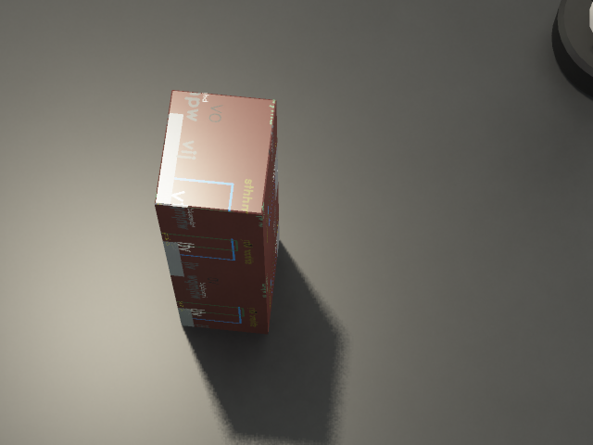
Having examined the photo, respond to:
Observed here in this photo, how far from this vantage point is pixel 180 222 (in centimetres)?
86.3

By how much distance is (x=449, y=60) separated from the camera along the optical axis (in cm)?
112.4

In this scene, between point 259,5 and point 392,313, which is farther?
point 259,5

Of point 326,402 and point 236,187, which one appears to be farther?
point 326,402

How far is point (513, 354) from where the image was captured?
3.416ft

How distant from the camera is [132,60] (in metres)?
1.123

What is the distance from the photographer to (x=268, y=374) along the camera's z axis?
103.6 cm

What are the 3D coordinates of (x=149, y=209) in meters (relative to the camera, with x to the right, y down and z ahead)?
(-0.105, -0.009, 1.080)

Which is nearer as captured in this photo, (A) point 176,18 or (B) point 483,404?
(B) point 483,404

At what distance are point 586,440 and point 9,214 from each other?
432 mm

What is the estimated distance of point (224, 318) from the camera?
1.022 meters

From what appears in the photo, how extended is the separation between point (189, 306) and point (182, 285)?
0.141 feet

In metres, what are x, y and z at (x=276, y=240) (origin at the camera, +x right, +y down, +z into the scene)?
(-0.014, 0.012, 1.032)

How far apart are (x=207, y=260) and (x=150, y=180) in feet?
0.612

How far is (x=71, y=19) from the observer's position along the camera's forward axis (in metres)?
1.136

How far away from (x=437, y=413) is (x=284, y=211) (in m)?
0.181

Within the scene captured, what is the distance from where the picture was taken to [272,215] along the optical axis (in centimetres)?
95.1
